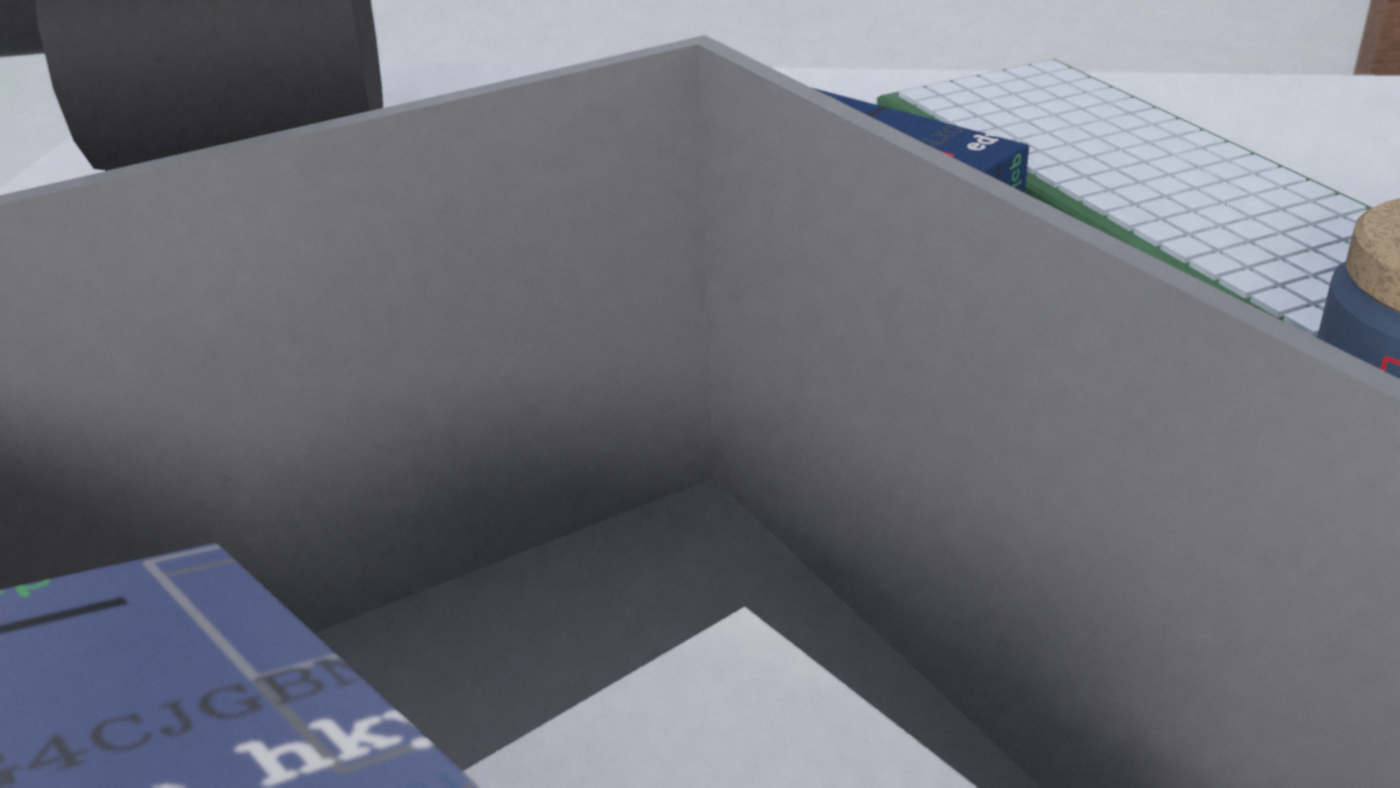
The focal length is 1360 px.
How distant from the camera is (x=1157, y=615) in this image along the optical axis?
31.9 centimetres

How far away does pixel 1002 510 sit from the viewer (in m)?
0.360

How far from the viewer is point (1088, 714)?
355 mm

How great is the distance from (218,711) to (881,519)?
0.255 m

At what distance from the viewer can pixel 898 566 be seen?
41.5 cm

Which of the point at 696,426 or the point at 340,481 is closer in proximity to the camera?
the point at 340,481

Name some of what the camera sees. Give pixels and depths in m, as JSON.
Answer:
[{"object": "keyboard", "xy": [1159, 183], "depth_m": 0.687}]

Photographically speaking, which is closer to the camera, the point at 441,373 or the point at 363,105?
the point at 441,373

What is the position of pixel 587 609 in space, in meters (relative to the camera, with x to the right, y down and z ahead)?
(-0.037, 0.072, 0.454)

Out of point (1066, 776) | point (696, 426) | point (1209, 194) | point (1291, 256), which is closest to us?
point (1066, 776)

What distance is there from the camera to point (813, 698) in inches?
11.27

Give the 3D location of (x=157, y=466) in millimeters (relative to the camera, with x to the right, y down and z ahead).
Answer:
(-156, 21, 392)

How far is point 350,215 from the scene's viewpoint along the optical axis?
15.28 inches

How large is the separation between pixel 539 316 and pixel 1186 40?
111.92 inches

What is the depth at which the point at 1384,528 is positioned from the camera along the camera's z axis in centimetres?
25.6

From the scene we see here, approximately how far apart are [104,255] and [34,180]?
488mm

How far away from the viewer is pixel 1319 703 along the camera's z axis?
284mm

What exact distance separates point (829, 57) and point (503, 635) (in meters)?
2.639
